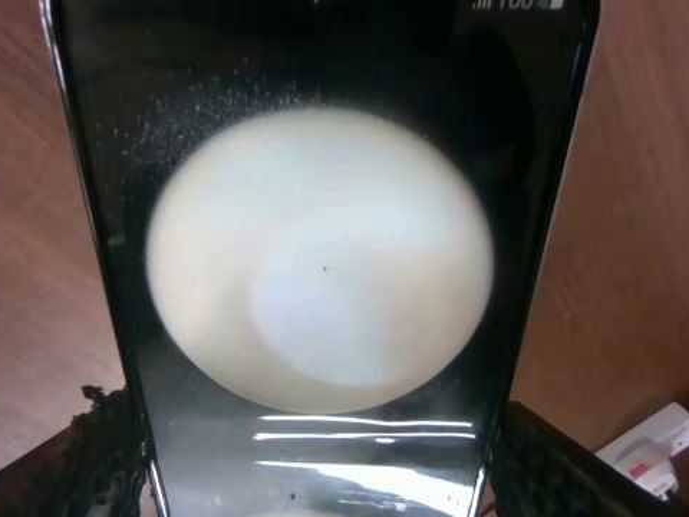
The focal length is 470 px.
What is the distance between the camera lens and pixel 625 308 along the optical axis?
433 mm

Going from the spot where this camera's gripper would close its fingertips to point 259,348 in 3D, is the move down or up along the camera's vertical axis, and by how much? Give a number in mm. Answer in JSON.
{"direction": "up", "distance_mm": 18}

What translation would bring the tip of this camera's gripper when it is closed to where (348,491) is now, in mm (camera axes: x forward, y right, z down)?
(2, 5, 15)

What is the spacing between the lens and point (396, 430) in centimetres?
8.9

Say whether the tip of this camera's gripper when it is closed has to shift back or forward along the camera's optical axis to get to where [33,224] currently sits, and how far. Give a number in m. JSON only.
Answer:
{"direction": "forward", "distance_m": 0.157}

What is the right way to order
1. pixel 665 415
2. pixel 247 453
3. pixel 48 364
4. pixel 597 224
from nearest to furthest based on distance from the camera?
pixel 247 453, pixel 48 364, pixel 597 224, pixel 665 415

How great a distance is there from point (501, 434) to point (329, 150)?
6.6 centimetres

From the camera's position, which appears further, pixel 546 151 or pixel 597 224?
pixel 597 224

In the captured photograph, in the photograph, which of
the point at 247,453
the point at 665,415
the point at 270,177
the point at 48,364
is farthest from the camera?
the point at 665,415

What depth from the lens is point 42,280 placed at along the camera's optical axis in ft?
0.879

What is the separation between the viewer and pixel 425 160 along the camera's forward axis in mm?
68

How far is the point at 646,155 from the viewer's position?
35.2 centimetres

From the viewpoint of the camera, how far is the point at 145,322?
0.254ft

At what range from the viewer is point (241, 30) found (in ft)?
0.203

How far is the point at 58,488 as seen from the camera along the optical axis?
0.062 meters

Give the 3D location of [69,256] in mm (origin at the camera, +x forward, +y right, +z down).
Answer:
(266, -161, -1)

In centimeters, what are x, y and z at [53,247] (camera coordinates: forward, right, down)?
(26.1, -16.7, -0.6)

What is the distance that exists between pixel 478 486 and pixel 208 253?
0.073 meters

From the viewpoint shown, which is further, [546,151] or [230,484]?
[230,484]

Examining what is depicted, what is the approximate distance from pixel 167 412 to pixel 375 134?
0.063 metres

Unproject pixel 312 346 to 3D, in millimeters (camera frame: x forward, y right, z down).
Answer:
(80, -6, 15)

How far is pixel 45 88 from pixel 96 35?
0.673 ft

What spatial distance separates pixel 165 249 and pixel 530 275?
0.059 metres

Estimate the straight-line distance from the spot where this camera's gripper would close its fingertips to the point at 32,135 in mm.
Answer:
228

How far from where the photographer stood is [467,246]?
74mm

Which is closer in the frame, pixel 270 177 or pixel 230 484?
pixel 270 177
